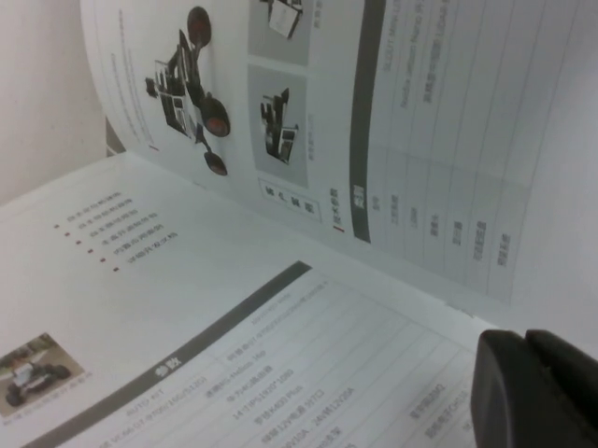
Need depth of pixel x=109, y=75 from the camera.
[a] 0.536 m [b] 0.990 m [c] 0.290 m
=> c
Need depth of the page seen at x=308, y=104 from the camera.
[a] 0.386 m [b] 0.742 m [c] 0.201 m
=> c
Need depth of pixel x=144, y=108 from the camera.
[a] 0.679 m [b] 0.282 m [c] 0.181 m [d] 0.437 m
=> b
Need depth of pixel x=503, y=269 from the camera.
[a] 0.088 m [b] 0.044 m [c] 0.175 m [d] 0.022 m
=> c
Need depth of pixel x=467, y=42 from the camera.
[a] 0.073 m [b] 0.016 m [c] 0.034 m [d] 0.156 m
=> d
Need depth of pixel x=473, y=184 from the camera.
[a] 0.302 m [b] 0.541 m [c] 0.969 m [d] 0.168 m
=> d
